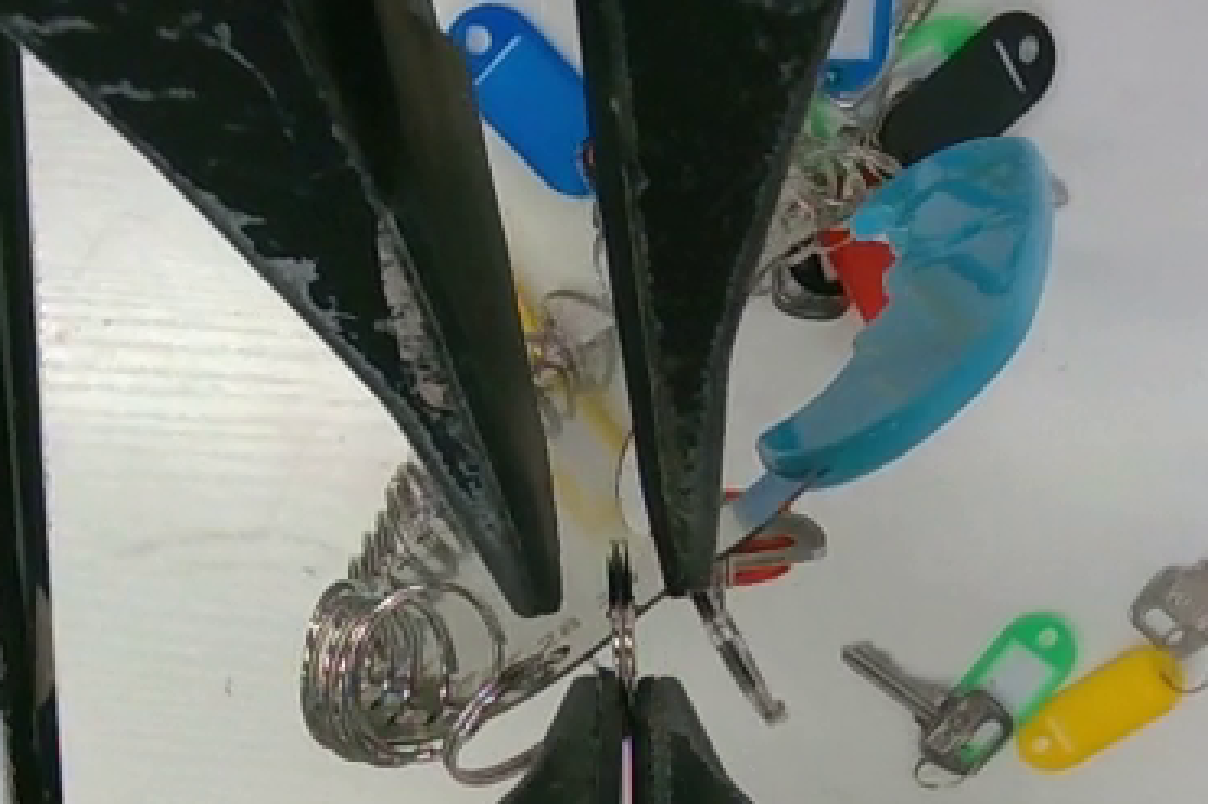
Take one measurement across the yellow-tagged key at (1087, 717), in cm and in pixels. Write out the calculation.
Actual size ≈ 4.9 cm
Endpoints: (1021, 757), (1177, 663)
Apparent size = √((1177 - 1021)² + (757 - 663)²) = 182 px
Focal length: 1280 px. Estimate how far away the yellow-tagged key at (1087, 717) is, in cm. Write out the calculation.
Depth = focal length · actual size / apparent size = 1280 · 4.9 / 182 = 34.5 cm
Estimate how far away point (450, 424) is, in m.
0.108
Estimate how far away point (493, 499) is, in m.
0.118
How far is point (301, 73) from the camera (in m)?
0.076
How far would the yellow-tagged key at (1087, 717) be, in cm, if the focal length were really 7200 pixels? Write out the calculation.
Depth = focal length · actual size / apparent size = 7200 · 4.9 / 182 = 193.8 cm
